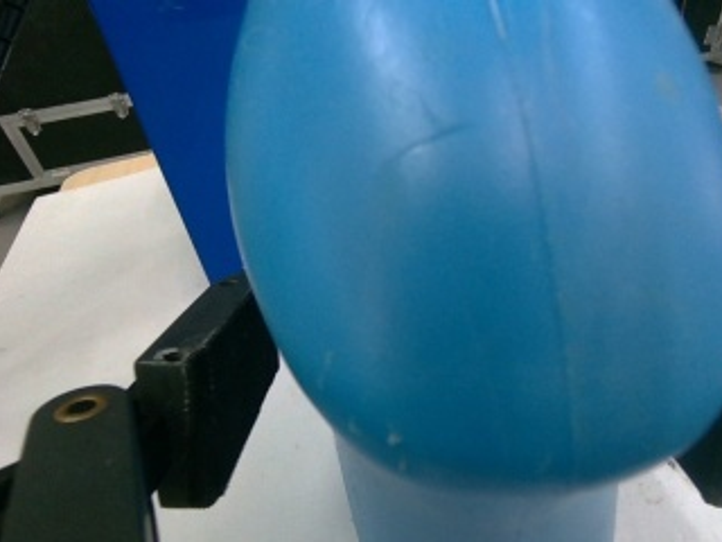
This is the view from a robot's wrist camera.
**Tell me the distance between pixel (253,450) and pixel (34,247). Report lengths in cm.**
25.3 centimeters

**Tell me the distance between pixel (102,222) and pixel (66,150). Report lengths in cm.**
148.1 centimeters

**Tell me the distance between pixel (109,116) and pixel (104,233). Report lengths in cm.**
142.5 centimeters

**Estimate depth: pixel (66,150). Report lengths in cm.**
160.6 centimeters

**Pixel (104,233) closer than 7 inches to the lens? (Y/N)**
N

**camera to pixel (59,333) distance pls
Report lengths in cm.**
27.8 centimeters

